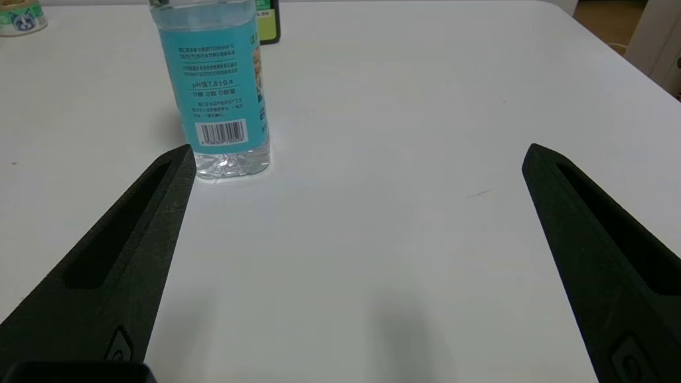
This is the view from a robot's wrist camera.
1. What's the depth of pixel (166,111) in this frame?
15 inches.
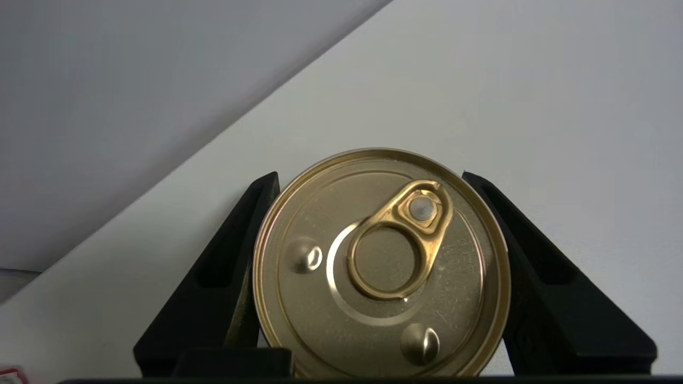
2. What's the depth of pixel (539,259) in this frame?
3 inches.
